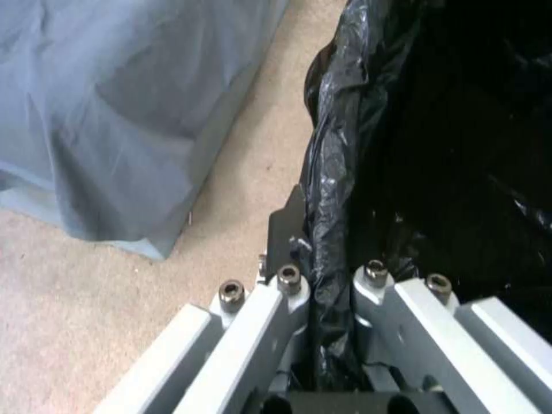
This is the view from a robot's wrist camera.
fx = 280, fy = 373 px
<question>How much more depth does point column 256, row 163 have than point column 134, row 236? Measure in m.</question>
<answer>0.172</answer>
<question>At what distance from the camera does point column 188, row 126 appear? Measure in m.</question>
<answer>0.464</answer>
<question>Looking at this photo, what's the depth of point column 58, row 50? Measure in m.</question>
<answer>0.348</answer>
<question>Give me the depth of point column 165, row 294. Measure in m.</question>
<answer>0.502</answer>
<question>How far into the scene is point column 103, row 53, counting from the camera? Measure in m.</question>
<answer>0.339</answer>
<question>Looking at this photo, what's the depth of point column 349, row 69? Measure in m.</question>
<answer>0.109</answer>
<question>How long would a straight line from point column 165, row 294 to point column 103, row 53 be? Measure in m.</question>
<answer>0.304</answer>
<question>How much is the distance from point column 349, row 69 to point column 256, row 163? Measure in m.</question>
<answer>0.490</answer>
